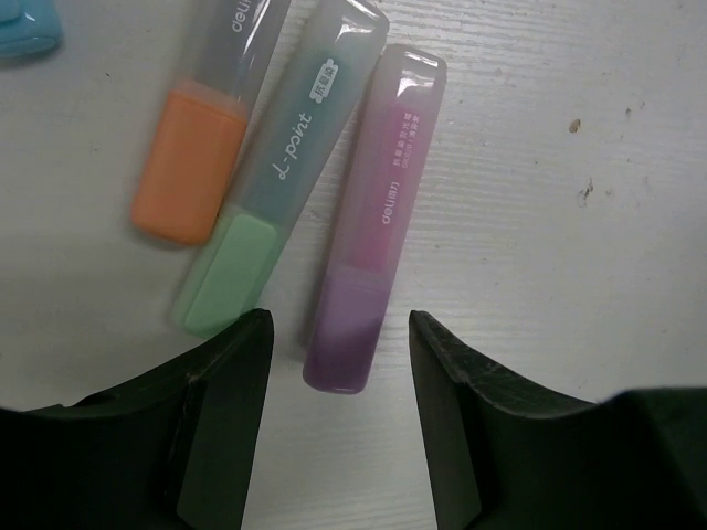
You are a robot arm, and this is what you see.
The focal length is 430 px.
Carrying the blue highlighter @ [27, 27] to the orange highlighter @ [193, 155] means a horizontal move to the right in the frame.
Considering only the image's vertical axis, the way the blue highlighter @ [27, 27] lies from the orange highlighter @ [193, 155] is up.
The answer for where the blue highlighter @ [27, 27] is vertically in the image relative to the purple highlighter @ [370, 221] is up.
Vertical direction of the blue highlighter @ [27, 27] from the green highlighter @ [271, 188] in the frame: up
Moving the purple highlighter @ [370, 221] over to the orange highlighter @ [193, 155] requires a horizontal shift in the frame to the left.
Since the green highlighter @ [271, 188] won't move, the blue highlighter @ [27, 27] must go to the right in the image to meet it.
